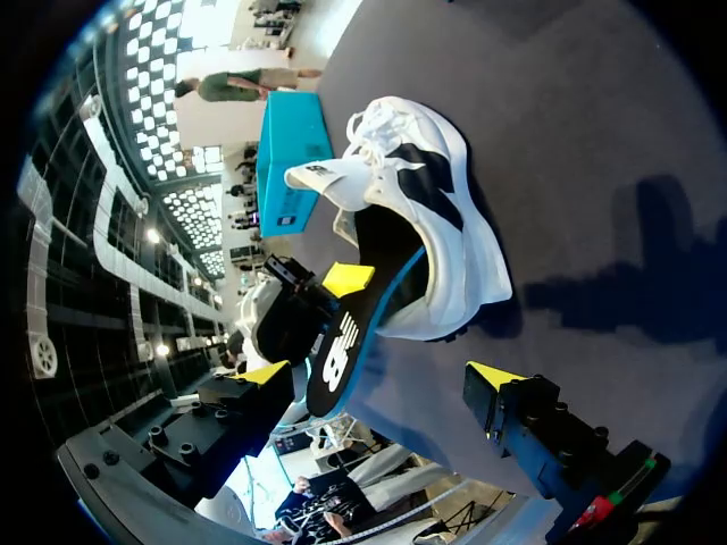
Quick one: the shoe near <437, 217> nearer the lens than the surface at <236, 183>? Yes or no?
Yes.
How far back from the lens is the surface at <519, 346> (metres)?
0.198 m.
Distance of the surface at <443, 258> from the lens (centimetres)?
16.8 cm.
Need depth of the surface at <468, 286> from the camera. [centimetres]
17.9 cm.
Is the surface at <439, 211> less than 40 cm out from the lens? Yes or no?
Yes.
